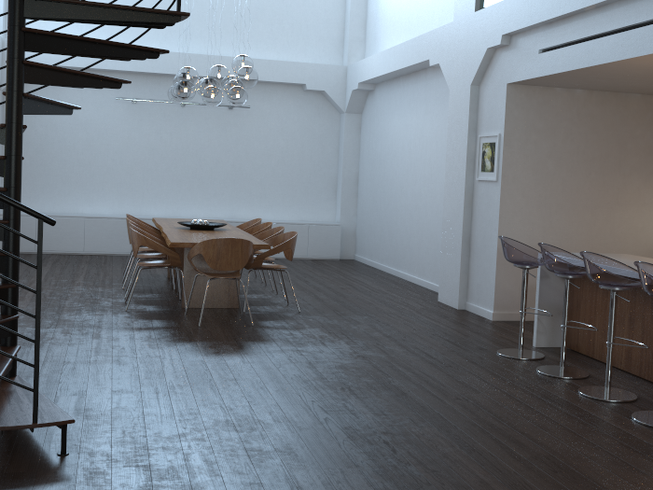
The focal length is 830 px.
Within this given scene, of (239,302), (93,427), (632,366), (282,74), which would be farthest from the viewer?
(282,74)

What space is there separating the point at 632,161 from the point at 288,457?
248 inches

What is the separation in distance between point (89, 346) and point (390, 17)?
27.0 feet

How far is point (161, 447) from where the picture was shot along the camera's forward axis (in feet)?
14.3

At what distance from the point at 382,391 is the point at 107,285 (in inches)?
210

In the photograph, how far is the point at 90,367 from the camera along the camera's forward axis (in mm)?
5981

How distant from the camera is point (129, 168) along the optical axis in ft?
45.1

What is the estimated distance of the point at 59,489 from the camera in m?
3.74

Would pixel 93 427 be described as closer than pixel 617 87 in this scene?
Yes

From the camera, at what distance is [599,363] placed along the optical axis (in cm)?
694

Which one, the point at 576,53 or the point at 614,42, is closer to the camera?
the point at 614,42

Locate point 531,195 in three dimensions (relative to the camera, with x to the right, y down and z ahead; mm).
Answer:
(2178, -527, 8805)

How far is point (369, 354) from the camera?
6.87 meters

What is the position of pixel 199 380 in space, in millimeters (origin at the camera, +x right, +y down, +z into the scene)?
(-884, 938, 5764)

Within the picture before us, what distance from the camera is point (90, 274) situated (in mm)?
10908

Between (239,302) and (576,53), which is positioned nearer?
(576,53)

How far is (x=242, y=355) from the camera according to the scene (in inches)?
260

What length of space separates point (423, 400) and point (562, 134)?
4.40 m

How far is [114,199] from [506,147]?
7.41 m

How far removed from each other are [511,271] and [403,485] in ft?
17.0

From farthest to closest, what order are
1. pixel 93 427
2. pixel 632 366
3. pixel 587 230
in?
pixel 587 230 > pixel 632 366 > pixel 93 427

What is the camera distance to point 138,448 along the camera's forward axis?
170 inches

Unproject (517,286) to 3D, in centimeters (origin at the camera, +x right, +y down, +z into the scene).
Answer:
(204, 44, 887)
